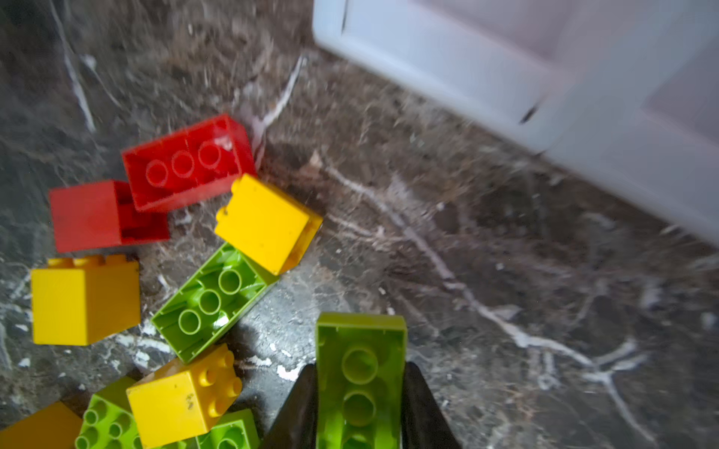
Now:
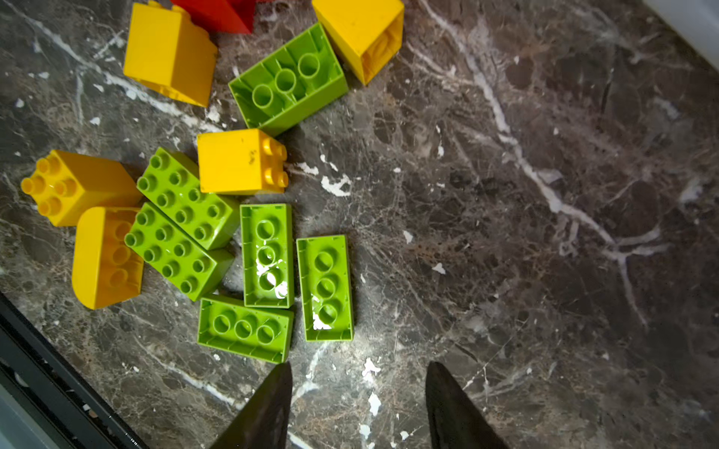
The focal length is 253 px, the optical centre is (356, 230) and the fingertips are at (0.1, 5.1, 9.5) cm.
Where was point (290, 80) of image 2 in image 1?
[214, 300]
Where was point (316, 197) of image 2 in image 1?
[276, 389]
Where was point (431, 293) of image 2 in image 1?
out of view
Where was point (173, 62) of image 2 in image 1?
[85, 316]
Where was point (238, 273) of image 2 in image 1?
out of view
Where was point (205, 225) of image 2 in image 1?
out of view
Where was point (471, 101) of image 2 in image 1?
[407, 256]
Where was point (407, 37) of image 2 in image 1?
[327, 209]
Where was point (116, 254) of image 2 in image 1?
out of view
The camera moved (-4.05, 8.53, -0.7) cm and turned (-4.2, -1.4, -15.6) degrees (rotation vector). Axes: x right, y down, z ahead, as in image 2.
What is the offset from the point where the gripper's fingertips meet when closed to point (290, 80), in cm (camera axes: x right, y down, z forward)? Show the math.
Match in image 1: (214, 300)
Lens distortion: small, but non-square pixels can throw off triangulation
Estimated depth ~ 15.3 cm
Right of the camera ~ -4.0 cm
Down from the camera ~ -8.5 cm
Offset = (right, down, depth) - fingertips = (-4.0, -8.5, 15.3) - (0.1, 5.1, 9.5) = (-4.1, -13.6, 5.8) cm
Between the fingers? no
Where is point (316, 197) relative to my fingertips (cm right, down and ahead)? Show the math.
Match in image 1: (276, 389)
Lens distortion: small, but non-square pixels can throw off triangulation
Estimated depth ~ 17.3 cm
Right of the camera ~ -2.7 cm
Down from the camera ~ -2.1 cm
Offset = (right, down, depth) - fingertips = (-2.7, -2.1, 17.3) - (0.1, 5.1, 9.5) = (-2.8, -7.2, 7.8) cm
Between the fingers? no
